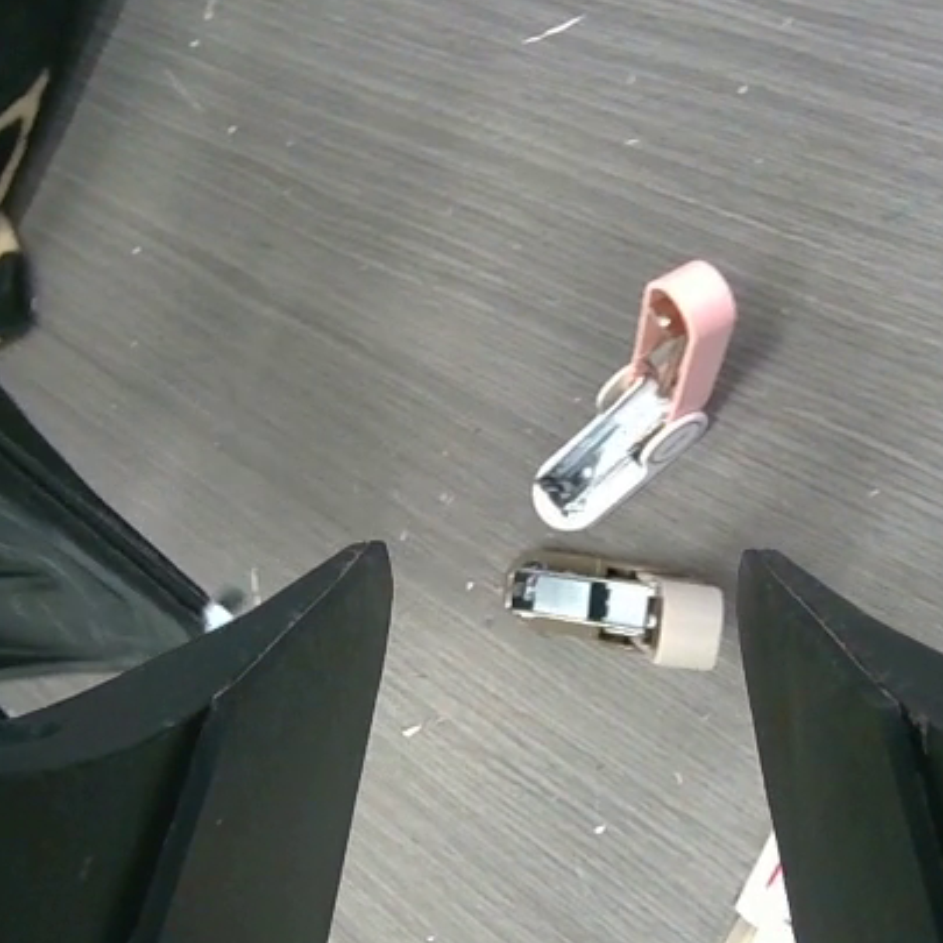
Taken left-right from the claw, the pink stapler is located 2.7 cm right.
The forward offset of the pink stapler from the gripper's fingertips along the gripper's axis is 11.7 cm.
